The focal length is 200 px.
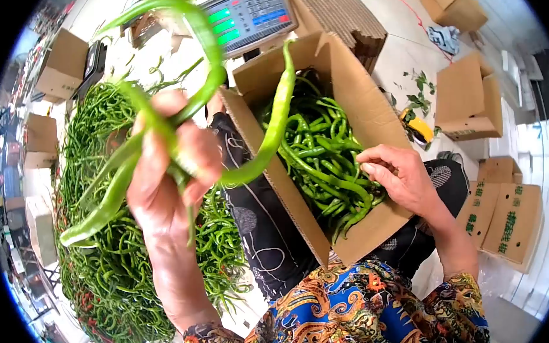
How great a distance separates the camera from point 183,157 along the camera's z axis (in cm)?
10.7

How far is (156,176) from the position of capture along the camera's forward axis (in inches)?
4.47

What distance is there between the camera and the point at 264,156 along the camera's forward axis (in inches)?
6.57

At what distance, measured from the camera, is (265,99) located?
41.1 cm

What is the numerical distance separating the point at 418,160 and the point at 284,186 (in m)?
0.226

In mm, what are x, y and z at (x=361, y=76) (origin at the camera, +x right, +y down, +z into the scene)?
(143, -160, 275)

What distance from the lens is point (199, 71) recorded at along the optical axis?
67.7cm

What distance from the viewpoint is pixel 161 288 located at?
210 millimetres

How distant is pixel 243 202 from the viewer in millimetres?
322

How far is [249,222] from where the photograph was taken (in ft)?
1.052

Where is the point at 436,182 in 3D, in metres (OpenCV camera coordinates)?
(0.309, 0.019, 0.279)

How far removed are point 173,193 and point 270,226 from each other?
21.4 centimetres

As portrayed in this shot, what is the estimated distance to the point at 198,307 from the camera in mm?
221

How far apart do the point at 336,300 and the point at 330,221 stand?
181 mm

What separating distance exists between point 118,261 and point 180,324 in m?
0.460

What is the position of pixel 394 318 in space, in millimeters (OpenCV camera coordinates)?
(160, 200, 169)
